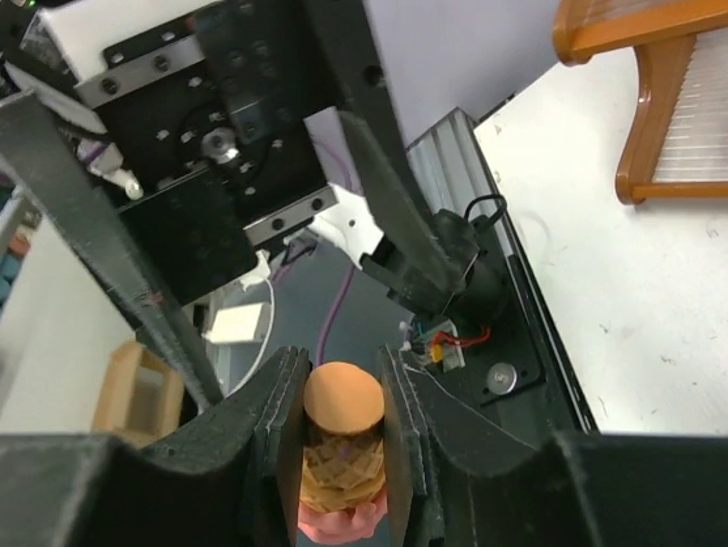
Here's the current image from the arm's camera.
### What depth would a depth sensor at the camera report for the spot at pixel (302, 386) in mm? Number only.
128

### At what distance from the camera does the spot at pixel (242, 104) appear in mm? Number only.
193

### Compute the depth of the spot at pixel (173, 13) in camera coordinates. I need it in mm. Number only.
181

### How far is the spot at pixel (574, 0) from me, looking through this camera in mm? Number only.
355

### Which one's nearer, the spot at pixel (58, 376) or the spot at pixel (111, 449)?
spot at pixel (111, 449)

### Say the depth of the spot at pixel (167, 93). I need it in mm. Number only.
192

